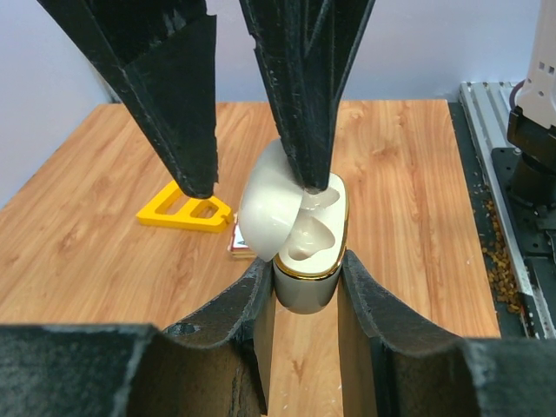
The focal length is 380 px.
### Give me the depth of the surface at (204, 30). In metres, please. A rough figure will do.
0.13 metres.

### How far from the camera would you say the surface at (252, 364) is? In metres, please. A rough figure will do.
0.08 metres.

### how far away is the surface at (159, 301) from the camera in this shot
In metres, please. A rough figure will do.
0.46 metres.

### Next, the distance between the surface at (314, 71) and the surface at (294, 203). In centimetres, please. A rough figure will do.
4 centimetres.

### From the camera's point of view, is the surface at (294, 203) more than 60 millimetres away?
Yes.

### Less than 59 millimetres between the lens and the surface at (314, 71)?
No.

